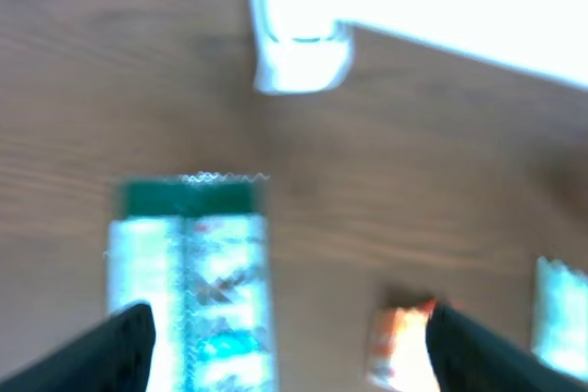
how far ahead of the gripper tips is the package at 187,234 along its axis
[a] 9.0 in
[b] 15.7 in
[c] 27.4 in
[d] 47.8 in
[a]
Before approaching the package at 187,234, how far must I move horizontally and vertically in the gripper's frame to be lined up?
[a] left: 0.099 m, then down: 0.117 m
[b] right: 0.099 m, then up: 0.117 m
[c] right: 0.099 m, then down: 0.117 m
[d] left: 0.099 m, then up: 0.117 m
[a]
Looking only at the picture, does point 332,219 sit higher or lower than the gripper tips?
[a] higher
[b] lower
[a]
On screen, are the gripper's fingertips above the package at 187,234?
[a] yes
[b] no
[b]
